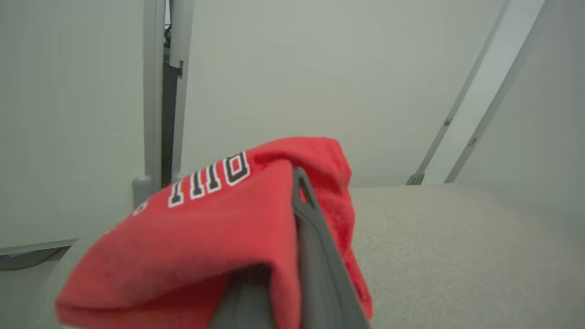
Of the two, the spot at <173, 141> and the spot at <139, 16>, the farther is the spot at <173, 141>.
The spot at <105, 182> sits 47.3 cm from the camera.
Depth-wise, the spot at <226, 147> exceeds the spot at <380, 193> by 12.5 cm.
